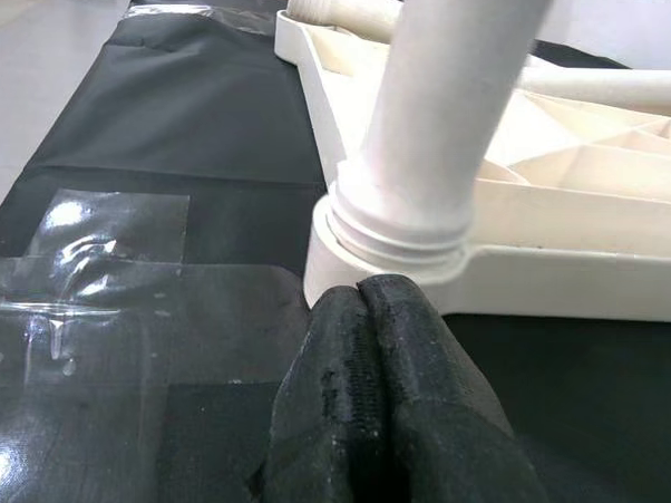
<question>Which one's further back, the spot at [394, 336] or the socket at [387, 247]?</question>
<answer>The socket at [387, 247] lies farther out.</answer>
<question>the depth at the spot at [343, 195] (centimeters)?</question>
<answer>Estimated at 14.9 centimeters.</answer>
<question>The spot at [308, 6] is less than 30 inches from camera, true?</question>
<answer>Yep</answer>
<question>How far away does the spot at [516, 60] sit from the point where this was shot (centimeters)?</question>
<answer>It's 11.5 centimeters away.</answer>
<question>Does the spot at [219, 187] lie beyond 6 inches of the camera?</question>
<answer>Yep</answer>
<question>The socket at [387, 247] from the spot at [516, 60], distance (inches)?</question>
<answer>That's roughly 2.5 inches.</answer>
